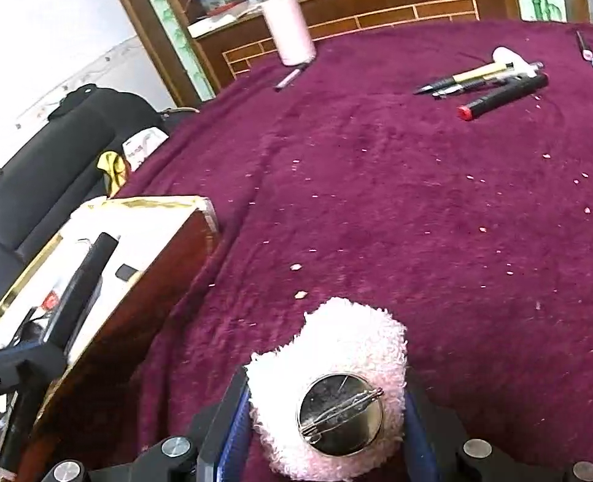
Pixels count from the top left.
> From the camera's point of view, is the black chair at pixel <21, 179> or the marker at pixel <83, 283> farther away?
Probably the black chair.
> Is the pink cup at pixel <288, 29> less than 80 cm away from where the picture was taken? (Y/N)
Y
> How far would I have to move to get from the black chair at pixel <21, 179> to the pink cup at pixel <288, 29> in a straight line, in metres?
About 1.050 m, straight-line.
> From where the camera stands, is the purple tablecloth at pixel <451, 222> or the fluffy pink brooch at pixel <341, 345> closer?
The fluffy pink brooch is closer.
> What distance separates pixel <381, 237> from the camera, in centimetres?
Its depth is about 25.1 cm.
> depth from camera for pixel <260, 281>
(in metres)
Around 0.262 m.
